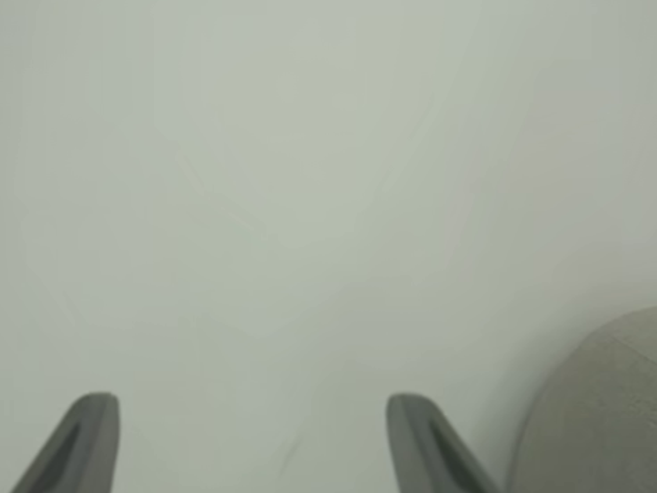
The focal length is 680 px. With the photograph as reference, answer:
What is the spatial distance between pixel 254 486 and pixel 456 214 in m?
0.305

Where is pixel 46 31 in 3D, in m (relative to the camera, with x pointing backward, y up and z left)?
(-0.425, 0.134, 0.175)

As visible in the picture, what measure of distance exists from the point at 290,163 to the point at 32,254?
0.199m

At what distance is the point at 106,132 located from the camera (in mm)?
459

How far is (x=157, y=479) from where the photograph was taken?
570 mm

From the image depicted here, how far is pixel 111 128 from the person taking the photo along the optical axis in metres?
0.460

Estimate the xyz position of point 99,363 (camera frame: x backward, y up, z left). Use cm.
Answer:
(-51.2, -9.0, 17.7)

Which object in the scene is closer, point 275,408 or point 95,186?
point 95,186

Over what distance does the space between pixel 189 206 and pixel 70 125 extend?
0.100m

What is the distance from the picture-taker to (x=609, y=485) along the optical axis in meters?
0.573

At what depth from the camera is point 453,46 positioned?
0.541 m

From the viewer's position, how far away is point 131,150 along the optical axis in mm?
470

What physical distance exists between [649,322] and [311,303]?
0.292 metres

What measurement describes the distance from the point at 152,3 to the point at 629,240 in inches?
19.35

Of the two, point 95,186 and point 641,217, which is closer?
point 95,186

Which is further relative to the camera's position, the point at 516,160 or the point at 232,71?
the point at 516,160

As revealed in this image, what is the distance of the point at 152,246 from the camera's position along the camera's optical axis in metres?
0.499

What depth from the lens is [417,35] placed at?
52.6cm

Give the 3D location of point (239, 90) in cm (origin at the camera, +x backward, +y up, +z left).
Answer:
(-48.7, 10.8, 6.2)

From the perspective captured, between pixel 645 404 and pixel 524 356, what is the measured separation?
0.144 m

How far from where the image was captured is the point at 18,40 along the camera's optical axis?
421 mm
